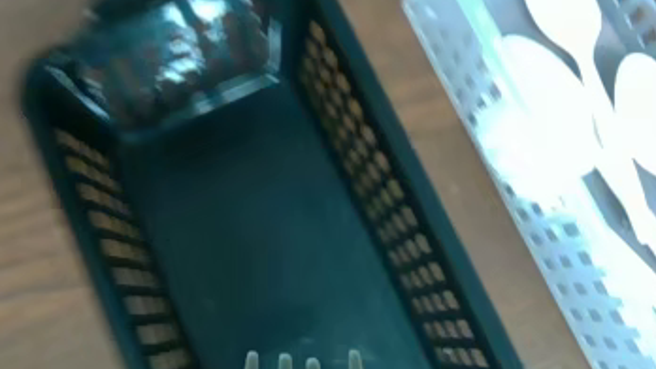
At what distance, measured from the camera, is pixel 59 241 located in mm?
300

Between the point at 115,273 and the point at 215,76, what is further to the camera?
the point at 215,76

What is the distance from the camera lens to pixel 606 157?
32.4cm

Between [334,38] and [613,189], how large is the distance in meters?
0.174

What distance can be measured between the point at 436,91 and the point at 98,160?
0.177 metres

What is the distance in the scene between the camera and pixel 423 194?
0.231m

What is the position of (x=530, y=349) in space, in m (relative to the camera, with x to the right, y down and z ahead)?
(0.101, 0.083, 0.308)

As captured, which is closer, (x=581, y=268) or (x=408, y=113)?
(x=581, y=268)

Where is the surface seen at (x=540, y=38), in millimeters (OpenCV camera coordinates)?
(114, -79, 342)

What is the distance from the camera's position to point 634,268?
31.5cm

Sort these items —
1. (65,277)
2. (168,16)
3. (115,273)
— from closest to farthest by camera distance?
1. (115,273)
2. (168,16)
3. (65,277)

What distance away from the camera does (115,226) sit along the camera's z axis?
251 millimetres

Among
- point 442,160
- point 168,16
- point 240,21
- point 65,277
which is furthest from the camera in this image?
point 442,160

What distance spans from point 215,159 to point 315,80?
6.6 centimetres

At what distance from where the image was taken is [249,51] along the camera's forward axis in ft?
0.961

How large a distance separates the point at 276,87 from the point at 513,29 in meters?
0.133

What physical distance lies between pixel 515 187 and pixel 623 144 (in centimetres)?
6.6

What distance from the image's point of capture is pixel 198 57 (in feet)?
0.910

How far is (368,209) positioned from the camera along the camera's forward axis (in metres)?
0.291

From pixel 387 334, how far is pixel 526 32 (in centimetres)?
18.0

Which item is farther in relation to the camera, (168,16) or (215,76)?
(215,76)

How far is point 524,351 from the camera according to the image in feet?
1.009

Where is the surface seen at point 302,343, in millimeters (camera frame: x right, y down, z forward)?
(-13, 77, 294)
